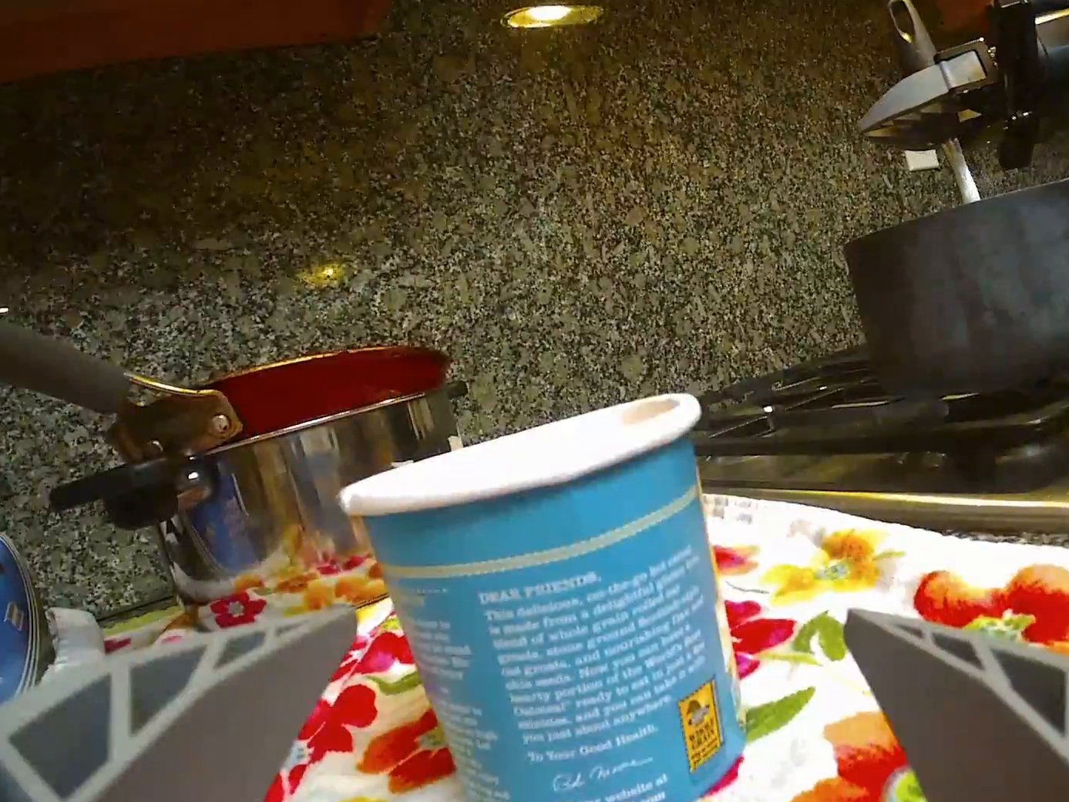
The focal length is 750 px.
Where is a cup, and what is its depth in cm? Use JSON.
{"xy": [563, 612], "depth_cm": 14.5}
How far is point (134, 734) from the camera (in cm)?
7.1
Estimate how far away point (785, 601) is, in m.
0.26
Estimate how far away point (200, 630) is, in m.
0.41
